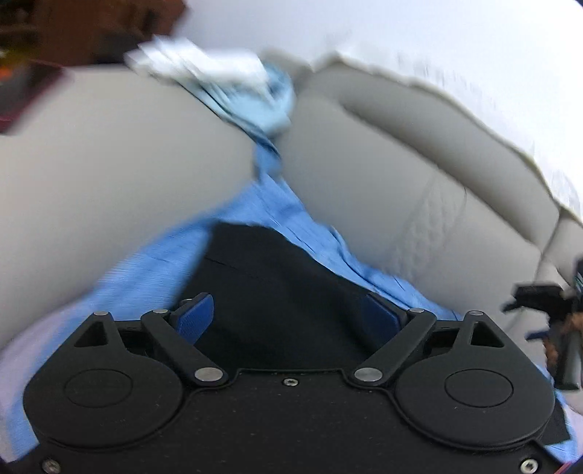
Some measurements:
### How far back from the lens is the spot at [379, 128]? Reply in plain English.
Its depth is about 0.526 meters.

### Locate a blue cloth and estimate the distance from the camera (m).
[262, 207], 0.462 meters

